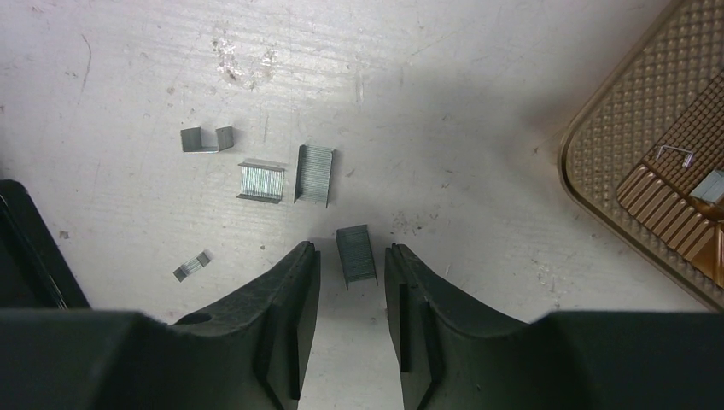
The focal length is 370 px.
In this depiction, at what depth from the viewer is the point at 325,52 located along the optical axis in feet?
0.434

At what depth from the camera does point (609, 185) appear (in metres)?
0.093

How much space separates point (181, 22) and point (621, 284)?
0.200 m

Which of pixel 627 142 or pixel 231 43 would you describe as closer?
pixel 627 142

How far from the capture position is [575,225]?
0.484ft

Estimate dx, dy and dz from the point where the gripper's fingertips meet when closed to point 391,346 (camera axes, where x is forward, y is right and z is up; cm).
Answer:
(1.3, 1.7, -4.4)

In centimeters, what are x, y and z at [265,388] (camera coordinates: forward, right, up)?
(6.8, -1.7, -3.4)

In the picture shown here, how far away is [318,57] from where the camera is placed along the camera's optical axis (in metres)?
0.133

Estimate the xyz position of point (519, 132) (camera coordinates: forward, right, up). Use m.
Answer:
(0.139, 0.060, 0.027)

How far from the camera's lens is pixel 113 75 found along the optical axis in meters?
0.135

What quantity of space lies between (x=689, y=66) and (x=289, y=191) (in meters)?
0.124

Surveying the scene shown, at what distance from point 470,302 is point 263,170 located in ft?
0.301

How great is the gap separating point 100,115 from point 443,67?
129 millimetres

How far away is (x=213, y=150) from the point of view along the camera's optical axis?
12.8 centimetres

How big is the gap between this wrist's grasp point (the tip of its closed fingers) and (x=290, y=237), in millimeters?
25

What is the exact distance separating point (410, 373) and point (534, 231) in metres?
0.085

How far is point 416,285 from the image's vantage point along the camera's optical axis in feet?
0.319

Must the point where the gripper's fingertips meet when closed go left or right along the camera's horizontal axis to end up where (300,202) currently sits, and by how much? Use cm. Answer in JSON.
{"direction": "left", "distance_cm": 2.0}

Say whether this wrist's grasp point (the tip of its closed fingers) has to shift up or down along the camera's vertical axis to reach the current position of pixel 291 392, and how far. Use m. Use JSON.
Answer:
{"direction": "down", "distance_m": 0.030}

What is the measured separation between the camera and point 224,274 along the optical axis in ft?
0.506

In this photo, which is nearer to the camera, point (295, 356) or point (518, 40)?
point (295, 356)

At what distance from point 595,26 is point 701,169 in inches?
2.72

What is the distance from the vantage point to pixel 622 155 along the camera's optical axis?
0.299ft

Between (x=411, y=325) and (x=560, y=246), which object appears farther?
(x=560, y=246)

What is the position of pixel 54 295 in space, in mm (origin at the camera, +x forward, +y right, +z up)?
(147, -122, -37)
